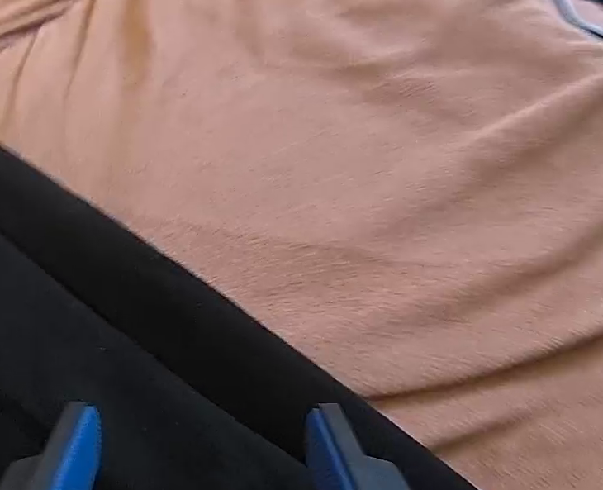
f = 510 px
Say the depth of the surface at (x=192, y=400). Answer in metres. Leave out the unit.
0.161
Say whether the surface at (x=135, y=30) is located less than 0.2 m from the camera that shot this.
no
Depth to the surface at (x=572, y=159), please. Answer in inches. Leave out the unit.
12.2
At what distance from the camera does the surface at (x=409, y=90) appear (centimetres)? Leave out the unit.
31.1
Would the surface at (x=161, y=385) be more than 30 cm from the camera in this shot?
no
